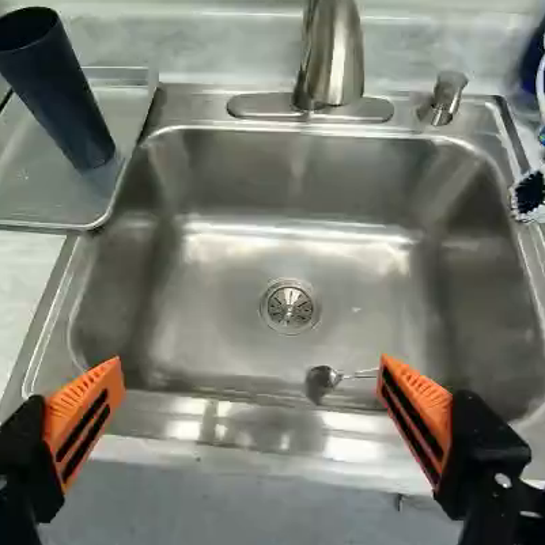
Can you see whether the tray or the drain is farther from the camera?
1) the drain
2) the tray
1
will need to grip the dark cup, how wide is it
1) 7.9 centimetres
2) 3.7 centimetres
1
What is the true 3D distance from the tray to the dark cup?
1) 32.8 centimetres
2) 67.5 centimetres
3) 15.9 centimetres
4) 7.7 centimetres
3
